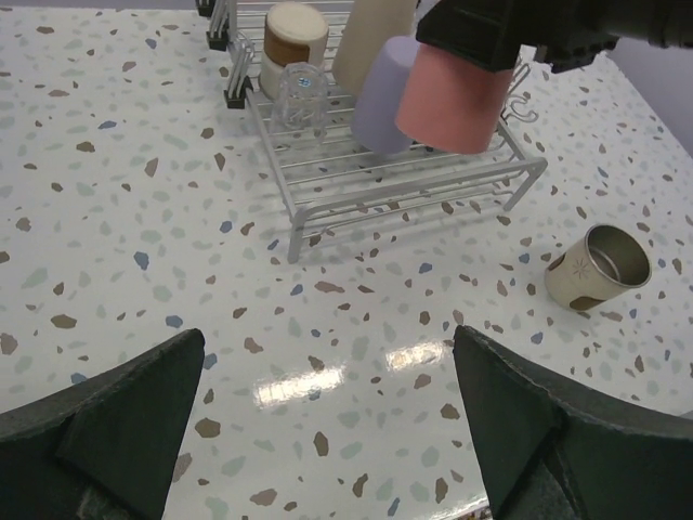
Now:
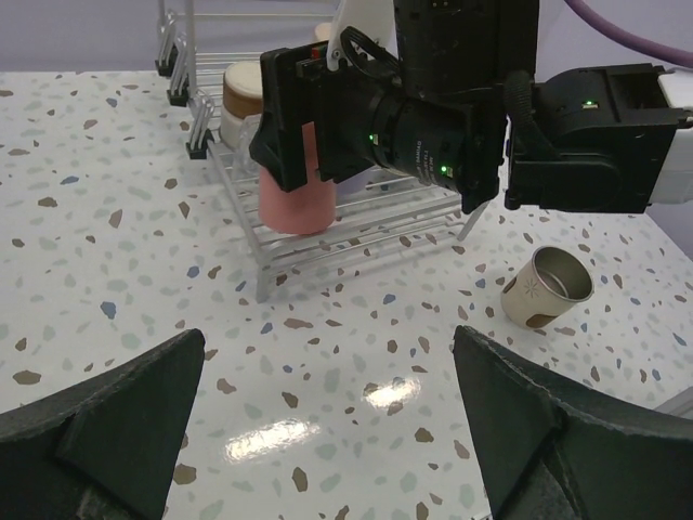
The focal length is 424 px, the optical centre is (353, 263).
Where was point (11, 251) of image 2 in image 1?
[50, 195]
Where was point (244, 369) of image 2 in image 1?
[272, 330]
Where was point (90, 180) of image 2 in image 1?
[127, 126]
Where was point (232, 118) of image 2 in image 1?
[272, 65]
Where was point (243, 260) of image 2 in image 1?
[276, 218]
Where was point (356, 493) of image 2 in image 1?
[377, 463]
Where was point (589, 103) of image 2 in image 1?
moved
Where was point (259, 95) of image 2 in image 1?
[302, 41]
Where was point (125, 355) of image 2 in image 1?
[156, 307]
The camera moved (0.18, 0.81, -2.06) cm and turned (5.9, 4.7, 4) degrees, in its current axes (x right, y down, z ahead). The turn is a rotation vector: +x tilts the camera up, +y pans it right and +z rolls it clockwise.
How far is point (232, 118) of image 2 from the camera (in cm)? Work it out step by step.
In image 1: (272, 65)
Lens distortion: small
Without the rotation = (272, 65) rotated by (-5.9, -4.7, -4) degrees = (227, 120)
Parallax in x = 227 - 232 = -5 px, too small to triangulate
Depth ≈ 48.5 cm
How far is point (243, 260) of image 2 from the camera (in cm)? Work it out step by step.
In image 1: (276, 218)
Lens distortion: small
Without the rotation = (276, 218) rotated by (-5.9, -4.7, -4) degrees = (238, 268)
Parallax in y = 268 - 260 = 8 px, too small to triangulate
Depth ≈ 48.3 cm
